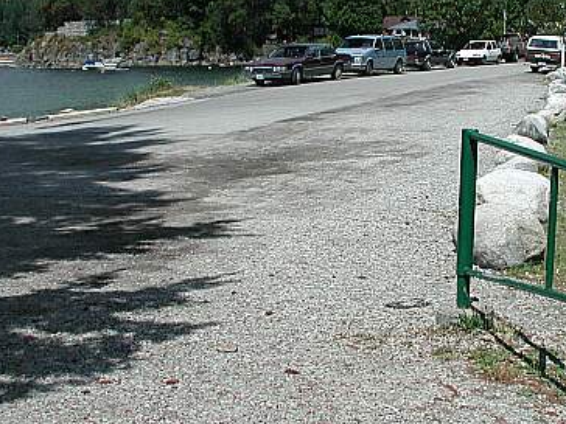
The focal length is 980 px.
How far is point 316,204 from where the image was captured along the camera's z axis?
11072 mm

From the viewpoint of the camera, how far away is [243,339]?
243 inches

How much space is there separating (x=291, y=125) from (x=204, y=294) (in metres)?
13.3

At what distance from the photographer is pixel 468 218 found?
655 cm

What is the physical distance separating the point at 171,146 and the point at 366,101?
34.5 ft

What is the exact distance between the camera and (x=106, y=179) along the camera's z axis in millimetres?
13464

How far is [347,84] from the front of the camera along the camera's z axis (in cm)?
3640

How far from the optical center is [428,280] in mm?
7535

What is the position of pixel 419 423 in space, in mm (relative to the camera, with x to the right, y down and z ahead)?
(671, 1043, 4842)

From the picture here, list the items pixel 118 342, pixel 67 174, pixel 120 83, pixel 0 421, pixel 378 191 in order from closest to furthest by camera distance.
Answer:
pixel 0 421
pixel 118 342
pixel 378 191
pixel 67 174
pixel 120 83

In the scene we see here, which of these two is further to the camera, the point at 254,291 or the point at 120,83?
the point at 120,83

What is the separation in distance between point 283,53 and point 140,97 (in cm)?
961

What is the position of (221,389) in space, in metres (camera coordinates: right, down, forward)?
(-0.33, 0.95, 5.33)

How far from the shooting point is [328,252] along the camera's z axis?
8.56m

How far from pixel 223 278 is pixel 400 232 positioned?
2.21m

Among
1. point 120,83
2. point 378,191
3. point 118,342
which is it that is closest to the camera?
point 118,342

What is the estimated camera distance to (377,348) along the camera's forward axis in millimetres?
5948

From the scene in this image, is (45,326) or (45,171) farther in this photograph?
(45,171)

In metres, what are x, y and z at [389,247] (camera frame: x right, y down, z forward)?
(0.94, 0.32, 8.65)

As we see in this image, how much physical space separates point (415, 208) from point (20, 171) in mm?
6440

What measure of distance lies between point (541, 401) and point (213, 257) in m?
4.00

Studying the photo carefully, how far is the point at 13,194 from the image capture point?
12.2m

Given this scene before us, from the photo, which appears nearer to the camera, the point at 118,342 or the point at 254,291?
the point at 118,342
